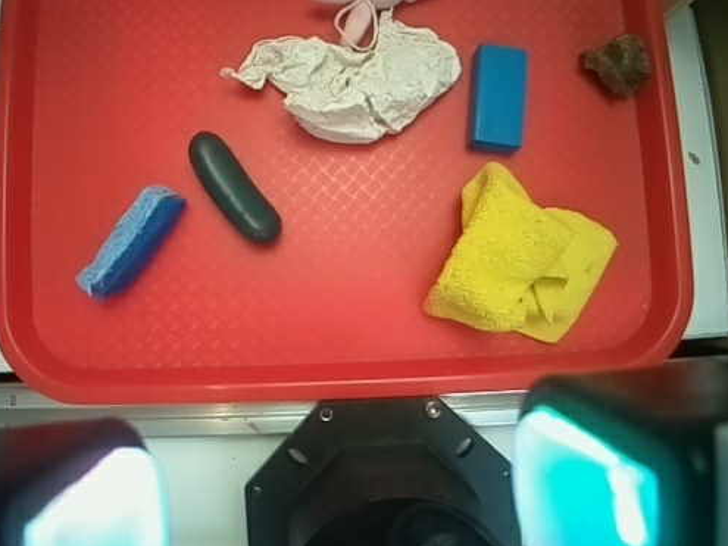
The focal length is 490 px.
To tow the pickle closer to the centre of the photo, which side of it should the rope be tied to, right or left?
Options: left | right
right
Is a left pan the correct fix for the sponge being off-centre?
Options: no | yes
yes
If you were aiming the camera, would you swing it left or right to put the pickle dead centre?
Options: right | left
left
